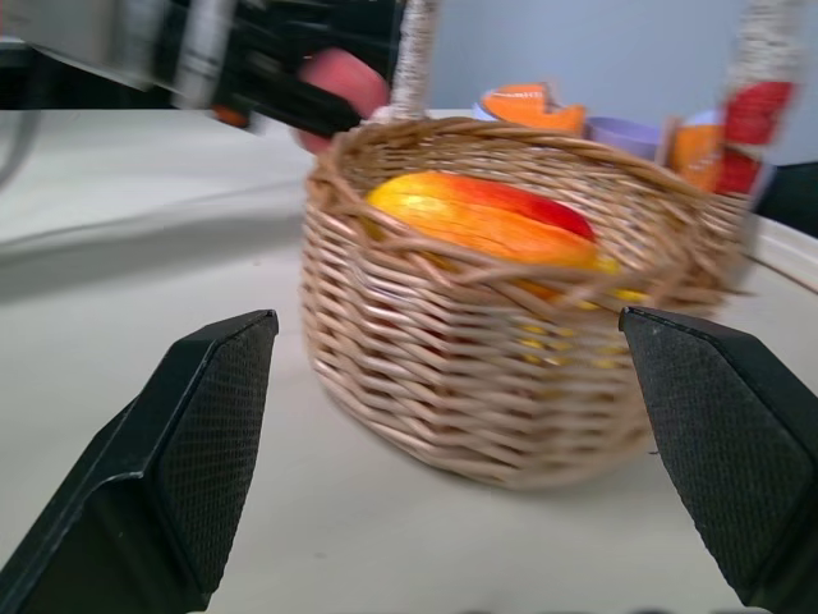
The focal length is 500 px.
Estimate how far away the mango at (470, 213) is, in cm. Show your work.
Physical size ≈ 10.3 cm
Edges: (378, 188), (597, 247)
Apparent size = √((597 − 378)² + (247 − 188)²) = 227 px
Distance from the camera = focal length × physical size ÷ apparent size = 500 × 10.3 ÷ 227 = 22.7 cm
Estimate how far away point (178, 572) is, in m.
0.062
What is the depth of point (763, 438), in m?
0.063
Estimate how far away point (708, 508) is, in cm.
7.3
